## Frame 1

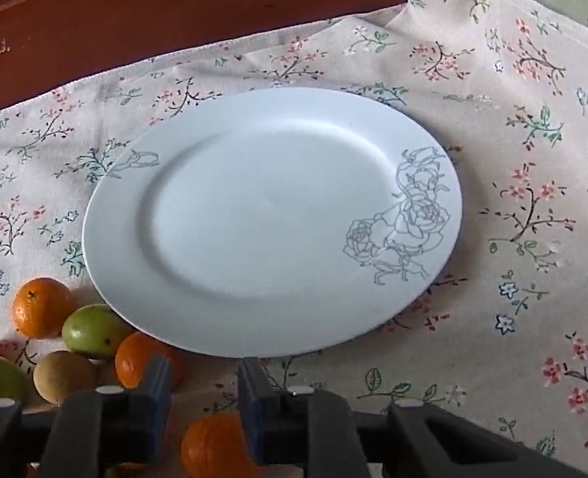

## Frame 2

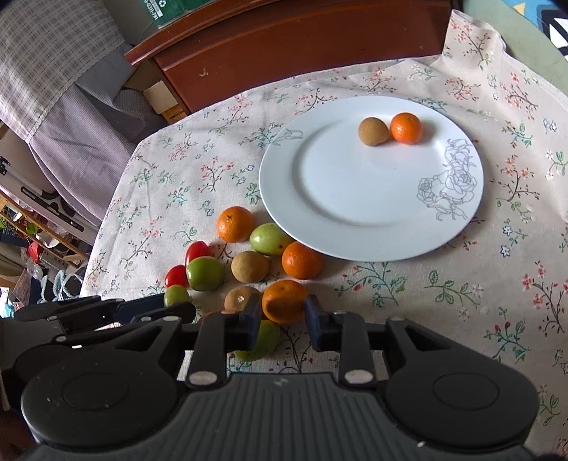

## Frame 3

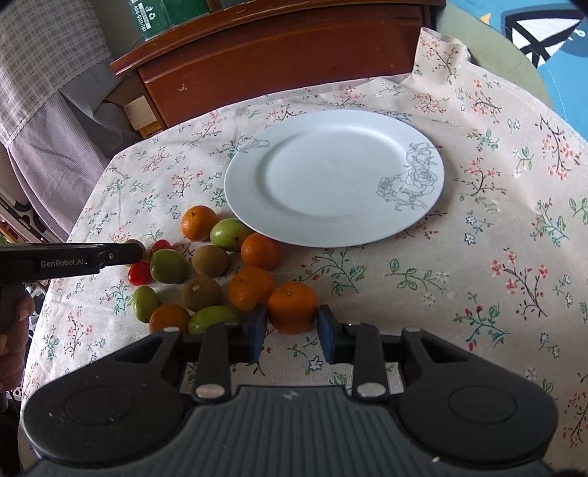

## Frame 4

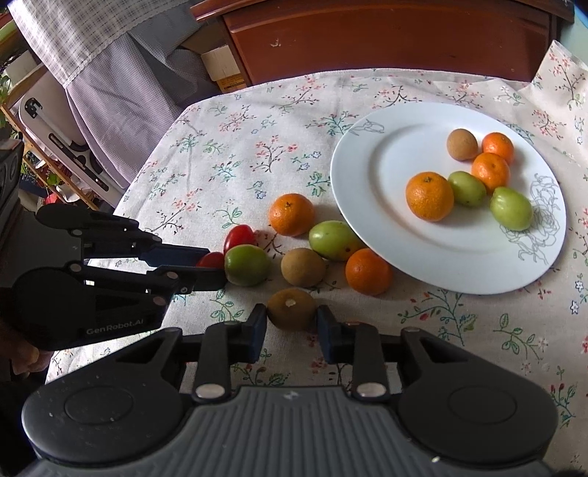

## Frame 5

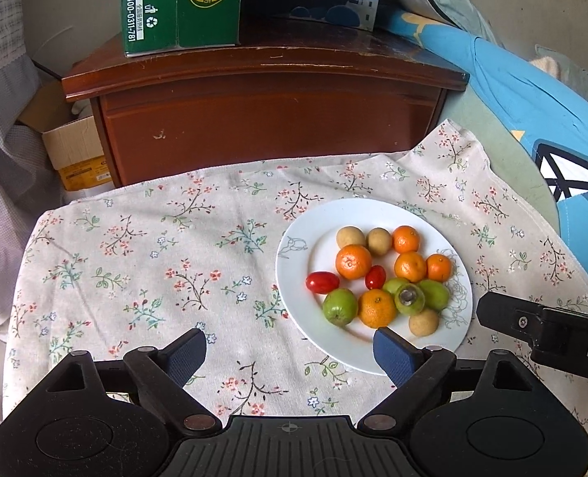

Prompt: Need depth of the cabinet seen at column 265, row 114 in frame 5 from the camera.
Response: 13.2 inches

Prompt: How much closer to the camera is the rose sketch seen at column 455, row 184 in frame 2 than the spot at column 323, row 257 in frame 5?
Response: 4.9 inches

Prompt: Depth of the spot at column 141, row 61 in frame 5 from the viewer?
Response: 9.1 inches

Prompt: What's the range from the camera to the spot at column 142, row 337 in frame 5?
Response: 9.2 inches

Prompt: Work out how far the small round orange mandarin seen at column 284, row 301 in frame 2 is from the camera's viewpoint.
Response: 5.7 inches

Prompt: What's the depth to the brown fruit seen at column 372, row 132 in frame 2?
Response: 8.6 inches

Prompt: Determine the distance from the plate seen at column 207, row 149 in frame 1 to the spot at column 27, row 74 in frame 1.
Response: 8.3 inches

